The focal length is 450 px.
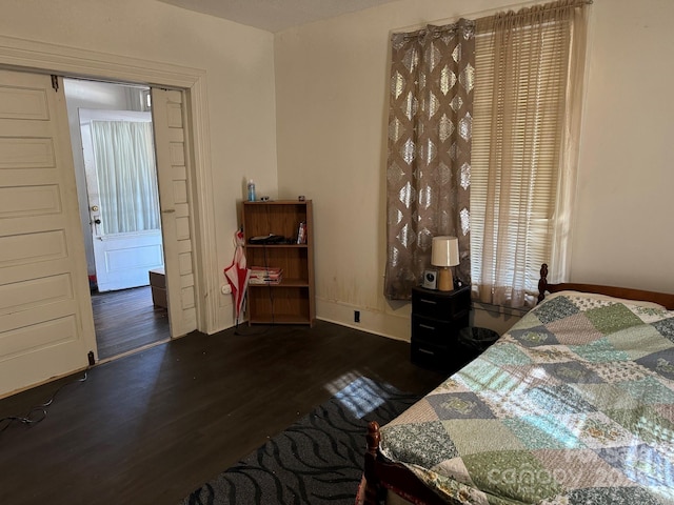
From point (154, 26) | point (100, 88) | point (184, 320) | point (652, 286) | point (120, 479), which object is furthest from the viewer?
point (100, 88)

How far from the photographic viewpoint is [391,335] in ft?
12.8

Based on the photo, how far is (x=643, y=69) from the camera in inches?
100

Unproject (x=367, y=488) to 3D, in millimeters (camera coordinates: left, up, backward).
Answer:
(-108, -852, -1613)

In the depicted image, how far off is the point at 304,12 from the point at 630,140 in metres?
2.57

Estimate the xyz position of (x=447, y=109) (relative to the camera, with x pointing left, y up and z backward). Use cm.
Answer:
(-78, 101, -318)

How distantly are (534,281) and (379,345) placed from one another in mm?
1334

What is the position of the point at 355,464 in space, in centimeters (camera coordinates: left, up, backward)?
(-9, -107, -225)

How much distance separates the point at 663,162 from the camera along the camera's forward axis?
2.54m

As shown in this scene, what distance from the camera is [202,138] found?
3723 millimetres

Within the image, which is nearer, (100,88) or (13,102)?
(13,102)

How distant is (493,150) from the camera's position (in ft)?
10.0

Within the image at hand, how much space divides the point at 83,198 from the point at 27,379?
2842mm

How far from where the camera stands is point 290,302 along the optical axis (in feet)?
14.2

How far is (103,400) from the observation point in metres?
2.88

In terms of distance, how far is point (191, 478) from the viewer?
2.18 m

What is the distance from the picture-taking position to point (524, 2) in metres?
2.86

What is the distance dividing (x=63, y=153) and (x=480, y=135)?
2878 millimetres

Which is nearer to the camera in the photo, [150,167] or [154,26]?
[154,26]

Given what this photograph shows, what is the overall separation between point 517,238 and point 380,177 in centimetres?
123

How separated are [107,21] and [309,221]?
6.80 feet

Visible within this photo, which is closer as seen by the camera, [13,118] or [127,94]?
[13,118]

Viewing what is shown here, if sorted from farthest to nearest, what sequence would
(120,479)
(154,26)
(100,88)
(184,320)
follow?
(100,88) > (184,320) > (154,26) > (120,479)
